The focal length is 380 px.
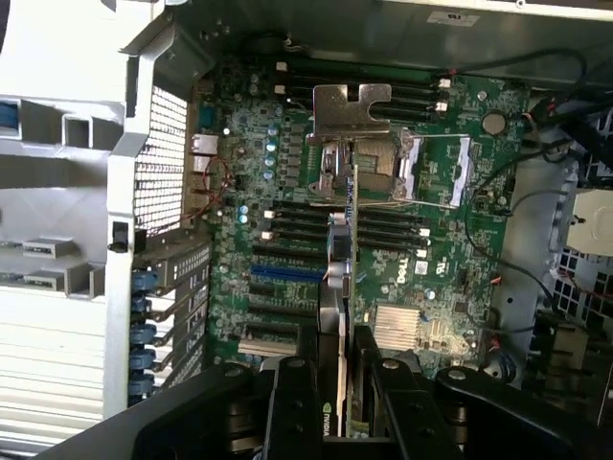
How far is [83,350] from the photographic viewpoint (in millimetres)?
428

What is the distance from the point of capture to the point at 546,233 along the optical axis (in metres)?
0.371

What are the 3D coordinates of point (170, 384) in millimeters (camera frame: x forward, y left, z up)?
(307, 111, -123)

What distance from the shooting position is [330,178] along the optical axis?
0.361 m

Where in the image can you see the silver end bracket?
(351, 110)

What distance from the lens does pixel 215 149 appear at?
33.8 cm

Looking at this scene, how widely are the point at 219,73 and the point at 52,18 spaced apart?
0.190 meters

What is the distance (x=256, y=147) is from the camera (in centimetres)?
36.5

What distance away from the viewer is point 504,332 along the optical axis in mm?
375

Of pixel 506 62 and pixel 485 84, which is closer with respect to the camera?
pixel 506 62

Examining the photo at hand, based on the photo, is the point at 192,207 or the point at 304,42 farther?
the point at 192,207

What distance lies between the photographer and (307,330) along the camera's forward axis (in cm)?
14.4

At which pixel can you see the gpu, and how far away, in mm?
[343,278], 146 mm

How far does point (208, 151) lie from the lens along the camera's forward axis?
1.109 feet

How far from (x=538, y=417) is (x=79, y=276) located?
0.416m

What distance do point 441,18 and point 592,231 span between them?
0.189 m

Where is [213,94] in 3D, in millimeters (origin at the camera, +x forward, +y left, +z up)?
(360, 89, 134)

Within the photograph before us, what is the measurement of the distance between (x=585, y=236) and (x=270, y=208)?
259mm
